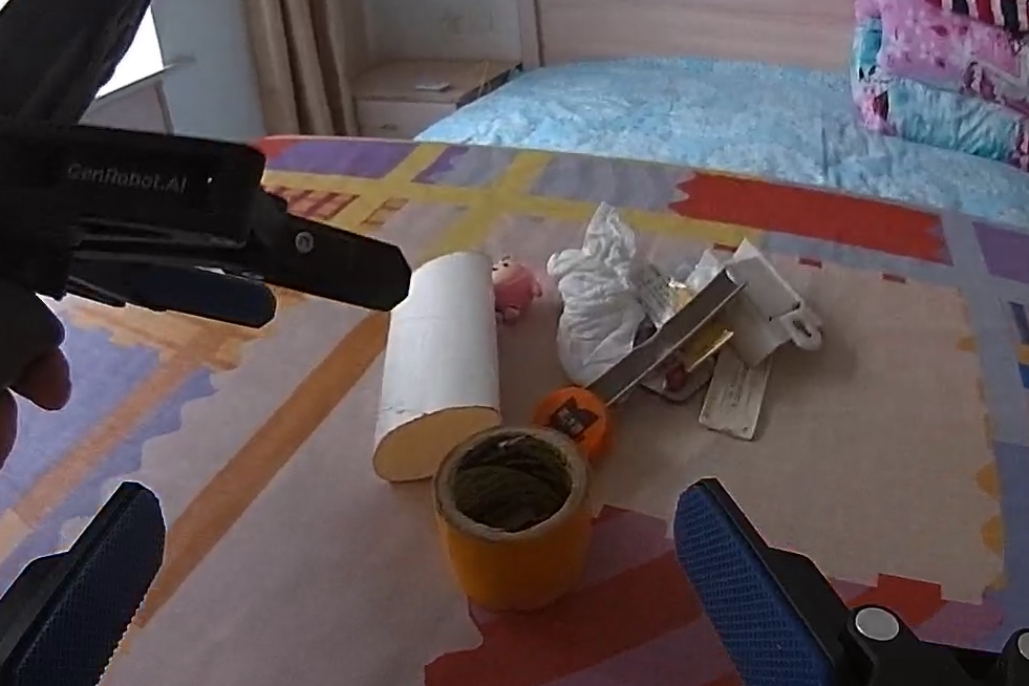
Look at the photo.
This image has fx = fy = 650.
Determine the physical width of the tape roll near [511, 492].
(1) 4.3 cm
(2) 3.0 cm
(1) 4.3 cm
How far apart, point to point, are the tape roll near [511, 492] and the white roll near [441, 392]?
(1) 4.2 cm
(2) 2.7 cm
(1) 4.2 cm
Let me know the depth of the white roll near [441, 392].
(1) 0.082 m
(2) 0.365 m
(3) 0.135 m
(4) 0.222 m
(4) 0.222 m
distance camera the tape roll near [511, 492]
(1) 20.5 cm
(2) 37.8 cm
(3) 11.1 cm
(1) 20.5 cm
